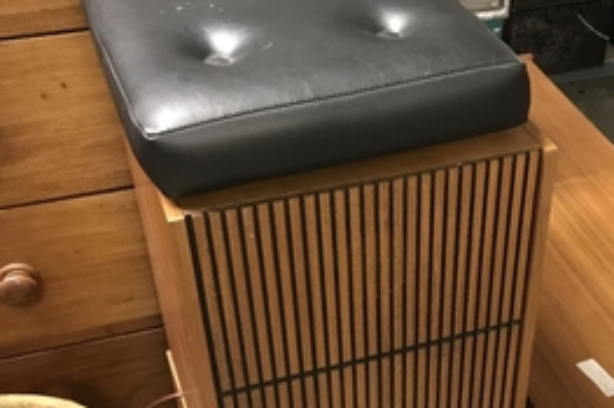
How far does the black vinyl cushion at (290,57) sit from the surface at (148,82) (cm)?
Close to 12.5 centimetres.
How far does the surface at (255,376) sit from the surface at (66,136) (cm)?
Close to 45.8 centimetres.
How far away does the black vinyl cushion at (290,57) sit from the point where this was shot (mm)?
Looks like 1211 millimetres.
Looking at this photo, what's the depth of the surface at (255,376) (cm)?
The depth is 128.6 centimetres.
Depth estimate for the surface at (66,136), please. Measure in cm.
It's about 156.4 centimetres away.
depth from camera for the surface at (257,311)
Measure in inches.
Estimated at 49.1 inches.
